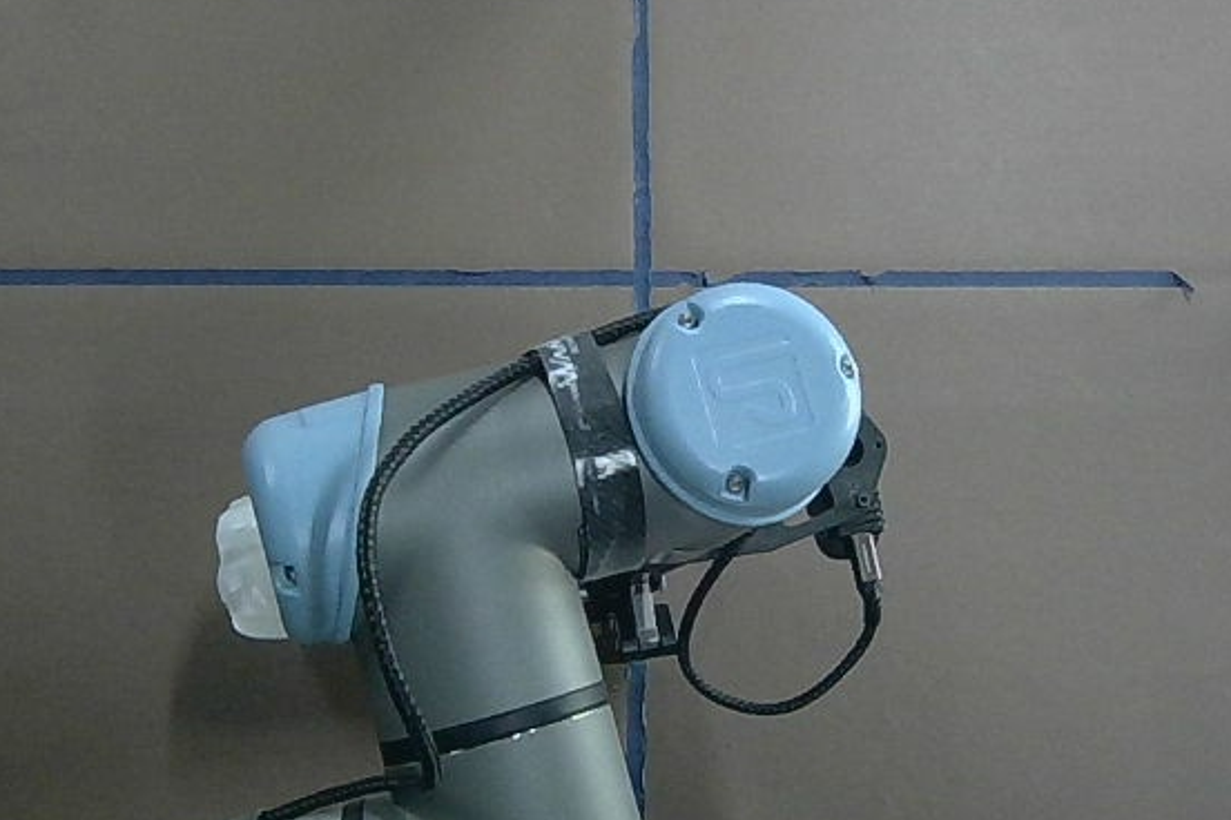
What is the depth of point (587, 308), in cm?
89.1
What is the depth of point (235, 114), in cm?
93.4
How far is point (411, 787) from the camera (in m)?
0.48
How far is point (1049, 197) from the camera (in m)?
0.92
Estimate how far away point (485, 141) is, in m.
0.93
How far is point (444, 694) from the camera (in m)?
0.47
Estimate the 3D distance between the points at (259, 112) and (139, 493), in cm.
24.5
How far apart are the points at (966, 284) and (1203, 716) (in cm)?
27.2
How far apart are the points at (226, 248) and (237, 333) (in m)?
0.05
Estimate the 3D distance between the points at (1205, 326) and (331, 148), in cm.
52.1
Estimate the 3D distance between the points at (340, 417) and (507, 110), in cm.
49.2
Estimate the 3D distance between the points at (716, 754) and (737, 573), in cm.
9.8
